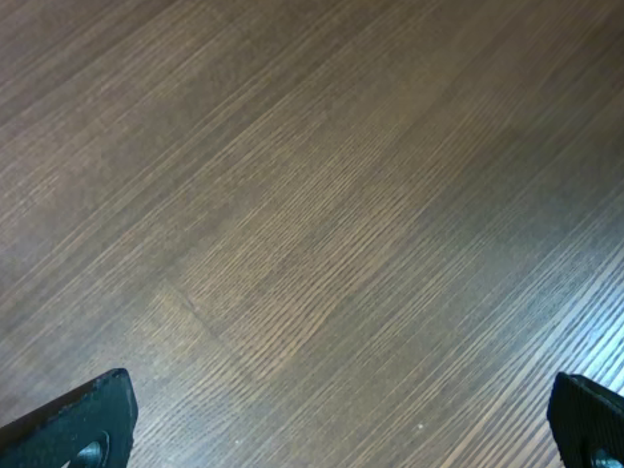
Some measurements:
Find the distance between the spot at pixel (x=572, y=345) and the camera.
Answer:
11.1 inches
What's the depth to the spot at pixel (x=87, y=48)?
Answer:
13.7 inches
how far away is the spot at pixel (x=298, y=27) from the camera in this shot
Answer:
13.4 inches
